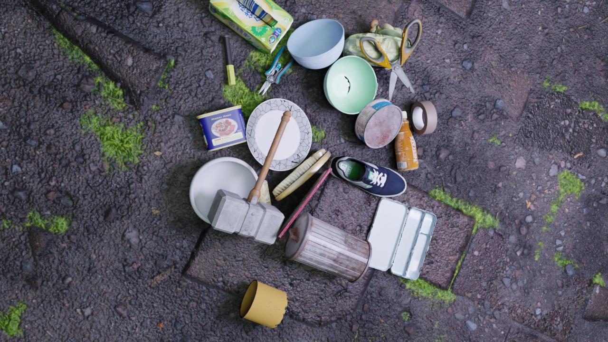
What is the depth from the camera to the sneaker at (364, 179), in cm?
120.0
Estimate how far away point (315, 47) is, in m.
1.096
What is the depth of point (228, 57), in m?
1.114
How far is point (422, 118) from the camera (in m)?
1.209
